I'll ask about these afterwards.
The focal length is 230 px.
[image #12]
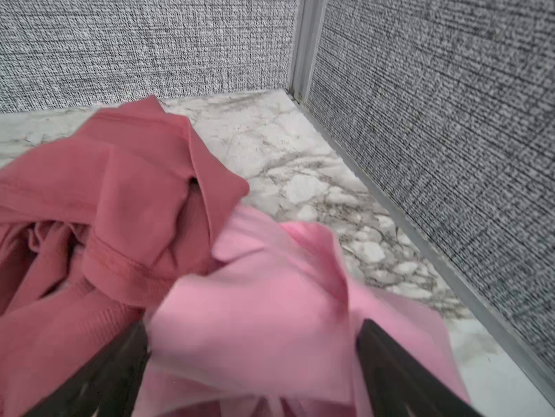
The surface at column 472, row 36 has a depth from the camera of 232 mm.
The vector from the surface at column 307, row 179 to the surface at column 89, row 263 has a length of 234 mm.
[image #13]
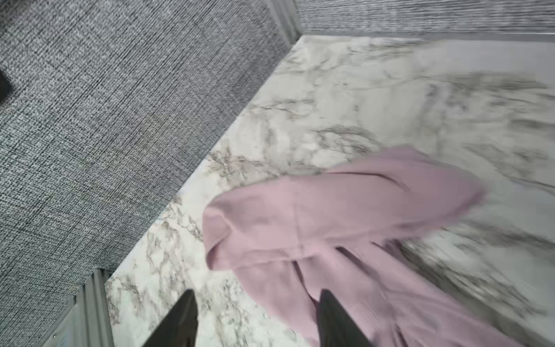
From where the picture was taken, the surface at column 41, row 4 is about 322 mm away.
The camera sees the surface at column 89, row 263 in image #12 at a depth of 107 mm.
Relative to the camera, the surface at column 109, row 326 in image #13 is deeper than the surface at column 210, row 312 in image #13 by 78 mm.
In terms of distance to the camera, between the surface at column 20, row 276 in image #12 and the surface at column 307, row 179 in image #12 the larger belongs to the surface at column 307, row 179 in image #12.
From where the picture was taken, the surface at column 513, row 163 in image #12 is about 227 mm away.
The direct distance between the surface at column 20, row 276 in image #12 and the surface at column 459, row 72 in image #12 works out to 402 mm.
